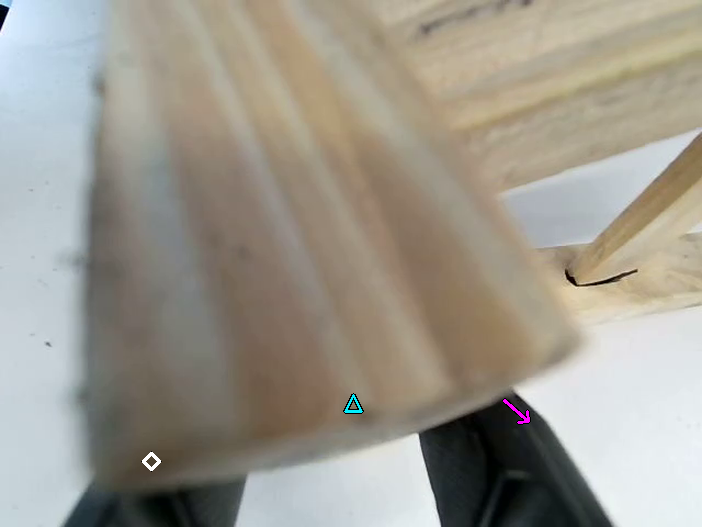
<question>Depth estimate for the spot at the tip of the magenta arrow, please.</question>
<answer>6.1 centimetres.</answer>
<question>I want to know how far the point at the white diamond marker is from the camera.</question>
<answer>6.1 centimetres.</answer>
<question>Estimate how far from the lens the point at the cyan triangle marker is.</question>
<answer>6.6 centimetres.</answer>
